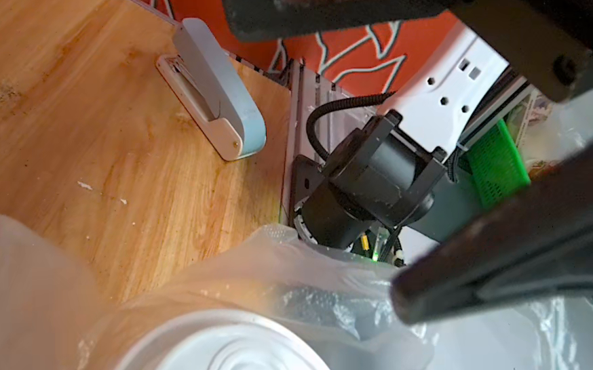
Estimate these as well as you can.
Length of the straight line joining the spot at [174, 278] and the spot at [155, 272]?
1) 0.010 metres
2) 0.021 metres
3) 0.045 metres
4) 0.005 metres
2
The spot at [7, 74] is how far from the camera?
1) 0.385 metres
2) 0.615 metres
1
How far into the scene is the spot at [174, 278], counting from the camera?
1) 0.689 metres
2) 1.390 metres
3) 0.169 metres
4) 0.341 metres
4
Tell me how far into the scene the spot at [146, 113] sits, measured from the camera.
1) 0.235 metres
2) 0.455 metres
2
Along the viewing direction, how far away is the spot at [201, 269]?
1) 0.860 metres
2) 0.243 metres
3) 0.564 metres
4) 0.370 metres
4
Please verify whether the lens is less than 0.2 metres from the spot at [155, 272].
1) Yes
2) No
2
